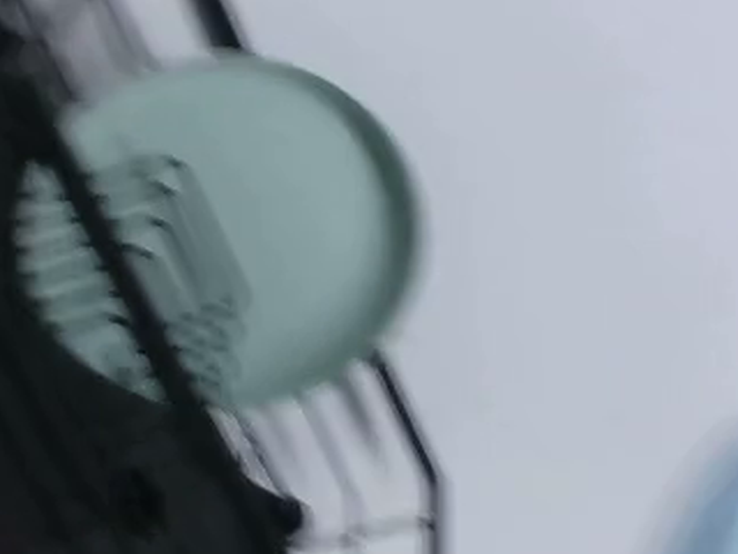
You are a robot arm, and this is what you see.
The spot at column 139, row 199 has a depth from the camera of 26.6 in.
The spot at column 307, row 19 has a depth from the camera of 29.2 in.
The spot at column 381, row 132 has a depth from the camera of 25.8 in.
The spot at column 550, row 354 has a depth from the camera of 32.7 in.
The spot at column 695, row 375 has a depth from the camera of 32.9 in.
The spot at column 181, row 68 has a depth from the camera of 25.5 in.
